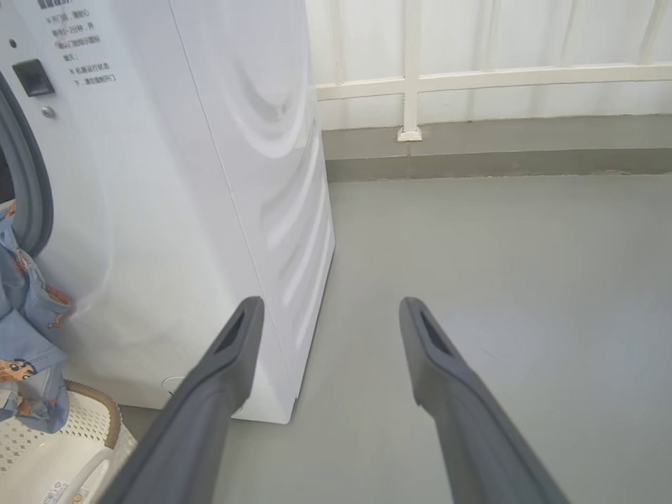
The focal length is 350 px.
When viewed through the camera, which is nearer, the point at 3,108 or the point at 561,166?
the point at 3,108

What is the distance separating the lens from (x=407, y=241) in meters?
0.776

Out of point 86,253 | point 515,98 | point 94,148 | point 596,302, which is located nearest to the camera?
point 94,148

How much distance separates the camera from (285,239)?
438 mm

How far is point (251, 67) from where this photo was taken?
322mm

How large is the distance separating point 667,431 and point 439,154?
0.726 meters

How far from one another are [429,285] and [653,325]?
345 mm

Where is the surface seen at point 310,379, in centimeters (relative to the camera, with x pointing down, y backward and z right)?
(20.1, -53.7, -3.9)

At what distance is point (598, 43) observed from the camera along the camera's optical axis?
848mm

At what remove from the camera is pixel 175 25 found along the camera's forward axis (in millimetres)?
214

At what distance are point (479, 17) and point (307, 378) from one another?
0.923 m

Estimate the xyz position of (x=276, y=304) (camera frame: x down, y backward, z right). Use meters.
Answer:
(0.063, -0.410, -0.070)

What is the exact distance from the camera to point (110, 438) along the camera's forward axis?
0.347 meters

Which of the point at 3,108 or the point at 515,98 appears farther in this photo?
the point at 515,98

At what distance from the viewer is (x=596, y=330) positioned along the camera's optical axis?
1.779ft

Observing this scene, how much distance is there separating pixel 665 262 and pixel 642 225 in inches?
4.77

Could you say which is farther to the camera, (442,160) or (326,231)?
(442,160)

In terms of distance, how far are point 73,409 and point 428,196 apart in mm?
849

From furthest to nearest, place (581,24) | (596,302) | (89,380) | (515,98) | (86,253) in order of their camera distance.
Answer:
1. (515,98)
2. (581,24)
3. (596,302)
4. (89,380)
5. (86,253)

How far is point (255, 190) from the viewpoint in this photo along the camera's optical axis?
341mm

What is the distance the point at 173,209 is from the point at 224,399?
0.213 m

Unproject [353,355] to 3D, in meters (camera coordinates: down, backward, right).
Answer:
(0.170, -0.563, 0.031)

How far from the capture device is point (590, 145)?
0.887 m
